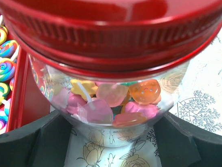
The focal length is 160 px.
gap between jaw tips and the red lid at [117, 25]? Measured at the fingertips, my distance to the red lid at [117, 25] is 11.5 centimeters.
